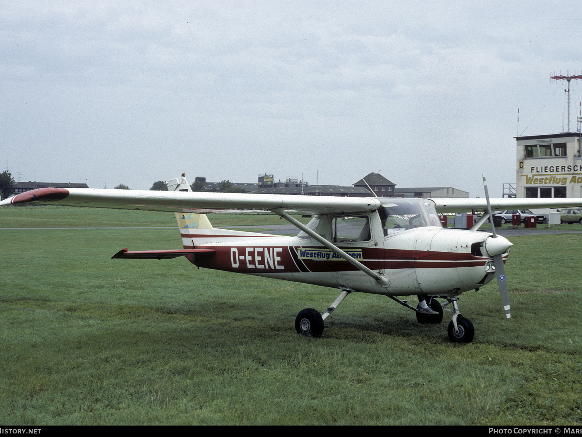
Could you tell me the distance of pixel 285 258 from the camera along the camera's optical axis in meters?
9.73

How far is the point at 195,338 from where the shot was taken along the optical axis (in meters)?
8.43

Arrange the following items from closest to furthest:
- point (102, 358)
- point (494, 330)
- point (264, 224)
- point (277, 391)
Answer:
point (277, 391) → point (102, 358) → point (494, 330) → point (264, 224)

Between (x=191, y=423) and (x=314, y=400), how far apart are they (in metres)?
1.35

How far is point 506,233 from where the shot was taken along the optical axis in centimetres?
3190

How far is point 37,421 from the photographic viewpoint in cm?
503

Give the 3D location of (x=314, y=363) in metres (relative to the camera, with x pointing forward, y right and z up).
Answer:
(6.82, 0.33, -1.97)

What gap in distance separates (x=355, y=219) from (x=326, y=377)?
11.2 feet

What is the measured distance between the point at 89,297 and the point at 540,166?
137 feet

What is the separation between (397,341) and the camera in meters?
8.07

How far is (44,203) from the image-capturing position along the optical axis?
18.8 feet

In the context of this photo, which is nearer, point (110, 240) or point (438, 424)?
point (438, 424)

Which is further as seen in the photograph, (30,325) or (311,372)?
(30,325)

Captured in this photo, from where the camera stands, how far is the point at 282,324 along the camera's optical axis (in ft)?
31.5

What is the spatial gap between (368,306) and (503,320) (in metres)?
2.85

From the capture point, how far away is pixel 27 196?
5486mm

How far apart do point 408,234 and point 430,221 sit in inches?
24.9

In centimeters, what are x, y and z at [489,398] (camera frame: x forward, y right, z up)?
(532, 211, -192)

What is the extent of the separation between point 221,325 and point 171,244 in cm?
1741

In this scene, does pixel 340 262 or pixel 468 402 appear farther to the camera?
pixel 340 262

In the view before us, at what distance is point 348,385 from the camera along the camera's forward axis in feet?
19.5

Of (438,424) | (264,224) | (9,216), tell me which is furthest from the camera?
(9,216)

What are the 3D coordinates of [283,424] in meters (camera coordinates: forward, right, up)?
(4.94, -0.07, -2.02)
